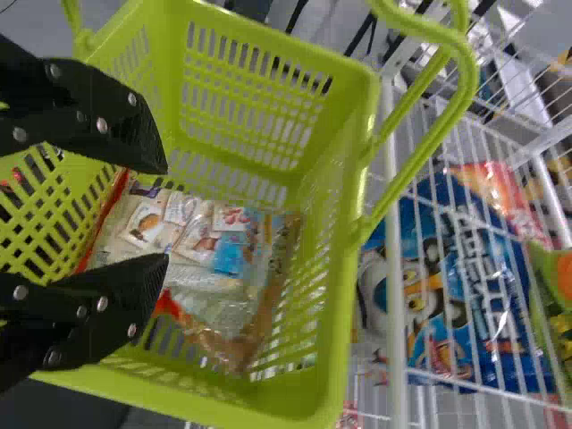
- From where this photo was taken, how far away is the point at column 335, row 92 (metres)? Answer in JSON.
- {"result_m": 0.367}
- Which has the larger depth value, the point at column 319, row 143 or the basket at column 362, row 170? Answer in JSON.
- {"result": "point at column 319, row 143"}
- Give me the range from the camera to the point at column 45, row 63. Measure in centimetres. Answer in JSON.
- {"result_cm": 10.3}
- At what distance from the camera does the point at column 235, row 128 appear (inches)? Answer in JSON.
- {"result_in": 17.4}
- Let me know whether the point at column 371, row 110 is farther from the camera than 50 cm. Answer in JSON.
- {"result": false}
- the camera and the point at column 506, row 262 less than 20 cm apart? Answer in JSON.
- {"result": false}
